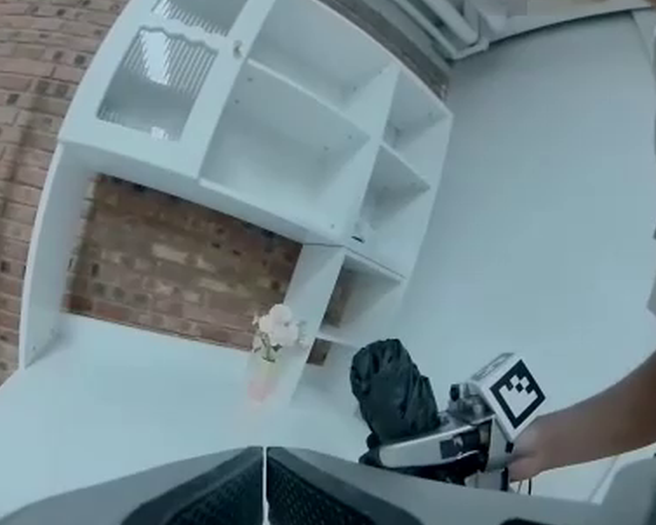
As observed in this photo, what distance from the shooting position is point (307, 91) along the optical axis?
63.3 centimetres

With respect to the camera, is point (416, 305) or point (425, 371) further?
point (416, 305)

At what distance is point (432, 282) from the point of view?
117.3 centimetres

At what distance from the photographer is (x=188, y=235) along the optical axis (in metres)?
0.768

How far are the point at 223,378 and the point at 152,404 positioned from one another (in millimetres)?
296

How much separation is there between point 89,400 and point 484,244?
1.351 m

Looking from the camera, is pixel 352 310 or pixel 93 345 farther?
pixel 352 310

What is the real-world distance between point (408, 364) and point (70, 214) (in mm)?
768

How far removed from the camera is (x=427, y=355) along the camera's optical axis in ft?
3.434

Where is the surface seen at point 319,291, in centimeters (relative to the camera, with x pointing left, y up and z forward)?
(2.3, -7.9, 74.3)

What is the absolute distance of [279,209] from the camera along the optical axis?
618 mm

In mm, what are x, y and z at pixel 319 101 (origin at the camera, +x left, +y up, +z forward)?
(6, 409, 652)

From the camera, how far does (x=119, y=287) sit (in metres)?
0.647

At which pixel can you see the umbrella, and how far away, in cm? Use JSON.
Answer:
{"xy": [395, 386], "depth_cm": 26.4}

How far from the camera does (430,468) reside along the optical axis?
23.7 cm

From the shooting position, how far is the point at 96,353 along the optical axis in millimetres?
504

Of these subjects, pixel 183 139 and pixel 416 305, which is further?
pixel 416 305

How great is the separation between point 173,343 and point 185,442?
382 mm
